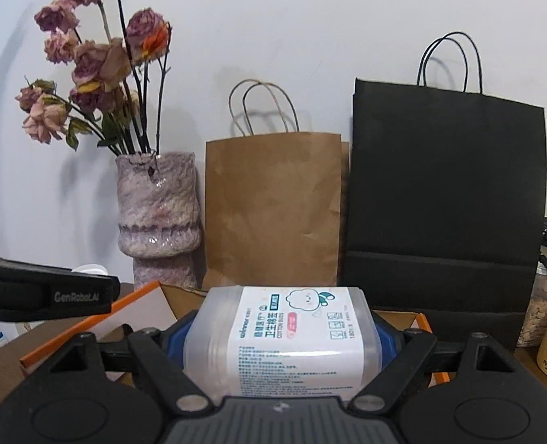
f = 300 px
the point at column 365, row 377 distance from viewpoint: 0.09 meters
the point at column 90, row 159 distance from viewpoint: 0.57 meters
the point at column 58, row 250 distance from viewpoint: 0.65 meters
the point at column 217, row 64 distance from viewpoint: 0.46 meters
